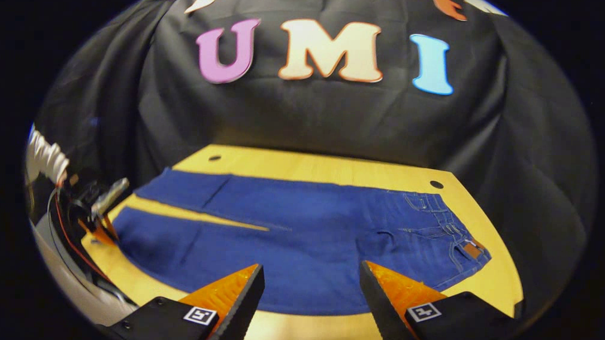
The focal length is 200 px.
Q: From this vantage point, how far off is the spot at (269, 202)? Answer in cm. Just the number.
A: 46.7
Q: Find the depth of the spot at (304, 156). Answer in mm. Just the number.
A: 749
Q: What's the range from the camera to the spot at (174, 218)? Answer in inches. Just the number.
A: 14.9
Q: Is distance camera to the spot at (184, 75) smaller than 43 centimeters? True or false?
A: false
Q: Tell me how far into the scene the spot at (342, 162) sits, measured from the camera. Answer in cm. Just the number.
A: 70.8
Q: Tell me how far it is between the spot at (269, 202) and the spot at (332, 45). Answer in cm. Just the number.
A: 62.8
